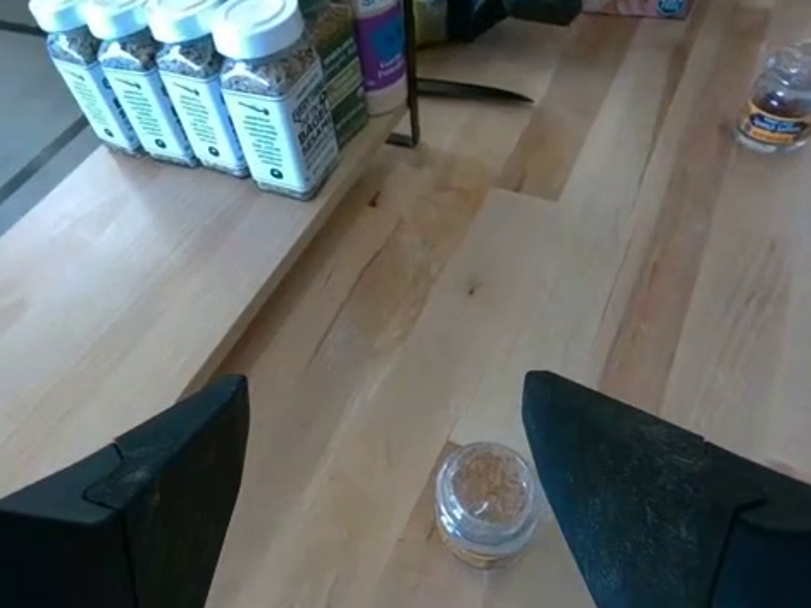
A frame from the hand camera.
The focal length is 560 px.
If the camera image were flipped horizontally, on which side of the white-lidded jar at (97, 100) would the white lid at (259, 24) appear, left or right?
Left
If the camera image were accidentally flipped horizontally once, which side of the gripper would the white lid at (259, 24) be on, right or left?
Right
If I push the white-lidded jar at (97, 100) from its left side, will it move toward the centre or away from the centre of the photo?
Toward the centre
